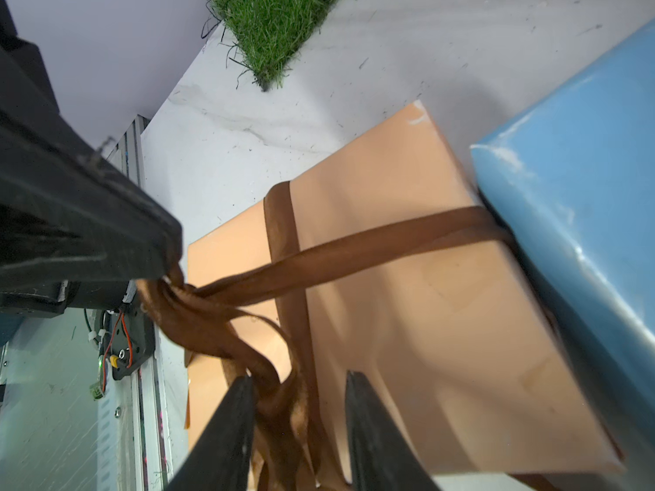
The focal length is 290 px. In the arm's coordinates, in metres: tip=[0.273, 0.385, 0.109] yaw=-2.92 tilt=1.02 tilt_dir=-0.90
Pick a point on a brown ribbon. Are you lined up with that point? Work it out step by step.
Brown ribbon: pixel (193, 313)
Where the gripper would land if lowered straight down: (333, 385)
Offset right in the picture ≈ -0.016 m
Offset up in the picture ≈ 0.020 m
Picture right, in the arm's axes = (cos(yaw), sin(yaw)) = (cos(-2.92), sin(-2.92)) = (-0.976, -0.220)
Picture up, in the arm's axes = (-sin(yaw), cos(yaw)) = (0.220, -0.976)
Move = offset right * picture right + offset up * picture up = -0.016 * (-0.976, -0.220) + 0.020 * (0.220, -0.976) = (0.020, -0.016) m
Goal = tip + move = (0.273, 0.385) + (0.020, -0.016) = (0.293, 0.369) m
Length of the move = sqrt(0.020^2 + (-0.016)^2) = 0.026 m
Lined up (within 0.02 m)? 0.026 >= 0.02, so no
